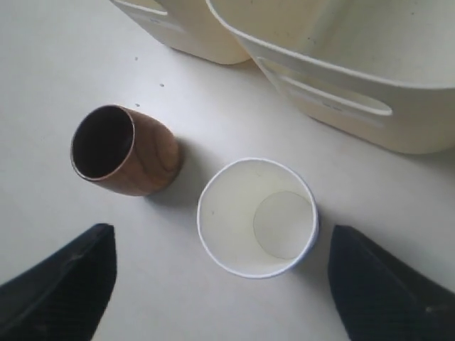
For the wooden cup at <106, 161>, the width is 0.093 meters.
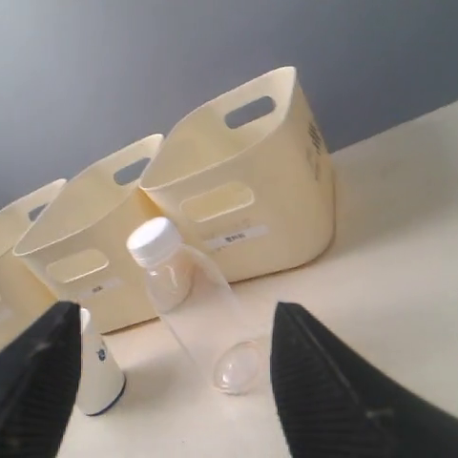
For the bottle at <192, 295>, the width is 0.058 meters.
